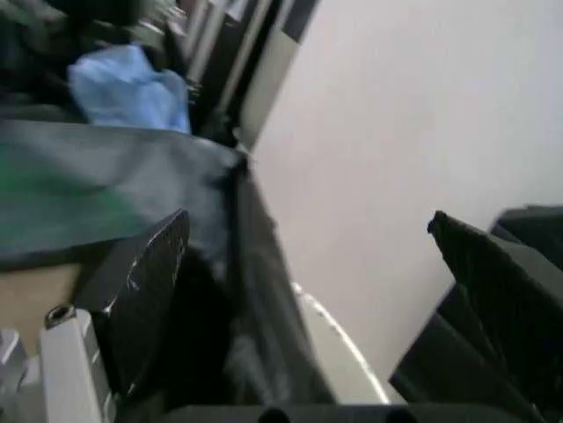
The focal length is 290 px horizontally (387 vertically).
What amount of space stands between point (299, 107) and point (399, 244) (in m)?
0.386

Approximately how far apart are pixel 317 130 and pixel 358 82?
5.02 inches

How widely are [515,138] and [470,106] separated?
8.2 centimetres

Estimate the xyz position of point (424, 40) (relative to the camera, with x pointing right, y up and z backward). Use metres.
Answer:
(0.289, 0.255, -0.565)

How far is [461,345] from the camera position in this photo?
0.423 meters

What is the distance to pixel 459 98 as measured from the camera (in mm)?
503

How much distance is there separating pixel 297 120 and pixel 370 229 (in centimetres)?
31.6

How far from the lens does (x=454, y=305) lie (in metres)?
0.443

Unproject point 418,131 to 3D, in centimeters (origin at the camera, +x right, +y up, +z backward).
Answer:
(26.8, 11.5, -54.9)

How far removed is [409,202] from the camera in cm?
54.3

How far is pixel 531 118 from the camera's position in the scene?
0.425 m

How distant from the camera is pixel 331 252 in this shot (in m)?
0.638

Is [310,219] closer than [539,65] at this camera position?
No

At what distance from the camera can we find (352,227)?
0.609 meters

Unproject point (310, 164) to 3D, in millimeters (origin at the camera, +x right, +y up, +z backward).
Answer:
(80, 89, -713)

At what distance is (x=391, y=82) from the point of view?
1.983 ft

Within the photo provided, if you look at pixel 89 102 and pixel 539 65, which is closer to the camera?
pixel 539 65

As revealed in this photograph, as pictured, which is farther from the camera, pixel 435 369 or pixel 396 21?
pixel 396 21

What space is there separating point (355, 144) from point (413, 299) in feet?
0.890

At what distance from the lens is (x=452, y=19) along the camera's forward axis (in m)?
0.531

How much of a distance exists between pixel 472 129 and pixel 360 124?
21.9 cm
